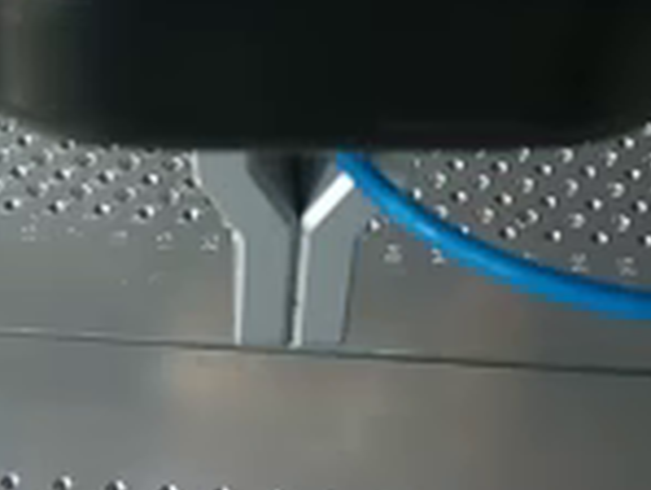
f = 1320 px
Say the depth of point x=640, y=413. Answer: 21.2 inches
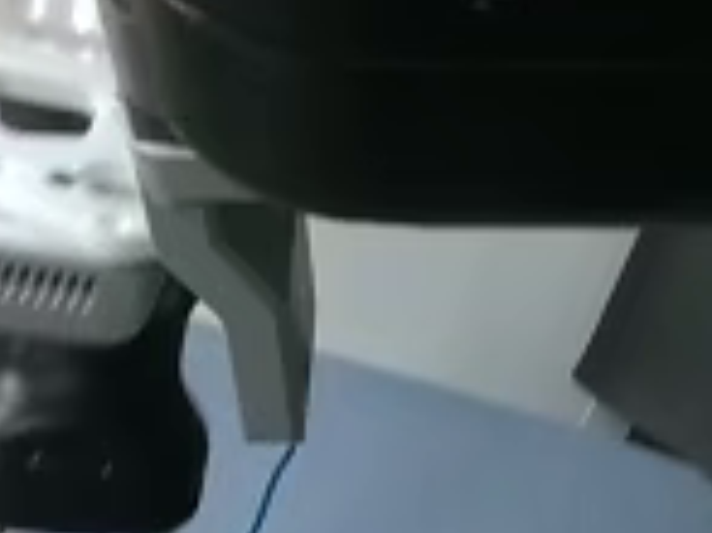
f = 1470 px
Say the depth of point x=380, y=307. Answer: 56.9 inches
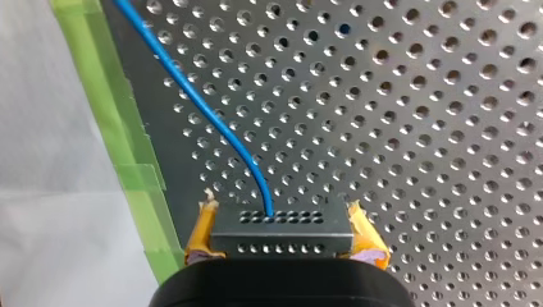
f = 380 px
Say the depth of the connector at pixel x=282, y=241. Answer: 4.2 inches
